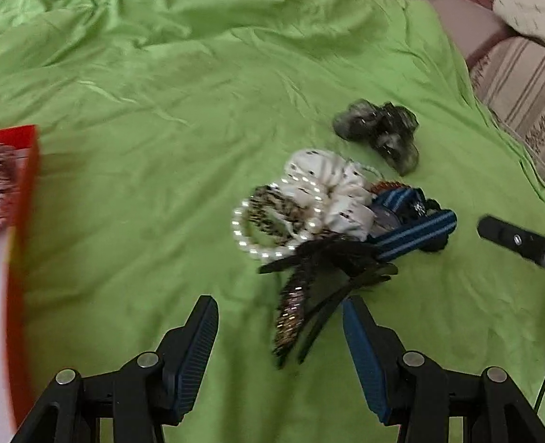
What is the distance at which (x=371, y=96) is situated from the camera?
438 mm

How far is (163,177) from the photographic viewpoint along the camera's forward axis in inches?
8.13

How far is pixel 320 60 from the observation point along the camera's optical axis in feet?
1.476

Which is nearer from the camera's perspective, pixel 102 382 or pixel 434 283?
pixel 102 382

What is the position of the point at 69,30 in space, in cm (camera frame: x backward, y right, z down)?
(-29.5, -31.1, -29.1)

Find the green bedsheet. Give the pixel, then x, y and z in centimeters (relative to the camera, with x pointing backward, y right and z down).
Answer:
[170,89], at (-29.2, -11.5, -14.8)

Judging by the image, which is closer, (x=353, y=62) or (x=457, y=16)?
(x=353, y=62)

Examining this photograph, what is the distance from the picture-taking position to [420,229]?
190 millimetres

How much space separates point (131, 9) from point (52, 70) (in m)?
0.159

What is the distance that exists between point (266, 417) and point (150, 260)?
4.26 inches

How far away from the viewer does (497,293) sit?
0.714 feet

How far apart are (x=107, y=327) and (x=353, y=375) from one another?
13.7 cm

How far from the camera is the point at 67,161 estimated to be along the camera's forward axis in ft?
0.638

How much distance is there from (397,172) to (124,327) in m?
0.299

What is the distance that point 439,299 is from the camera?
0.197 metres

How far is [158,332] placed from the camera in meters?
0.137

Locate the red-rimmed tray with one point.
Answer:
(18, 240)

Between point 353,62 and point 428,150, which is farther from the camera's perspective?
point 353,62

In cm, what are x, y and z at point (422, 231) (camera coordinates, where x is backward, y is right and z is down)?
(-19.0, 10.6, 0.7)
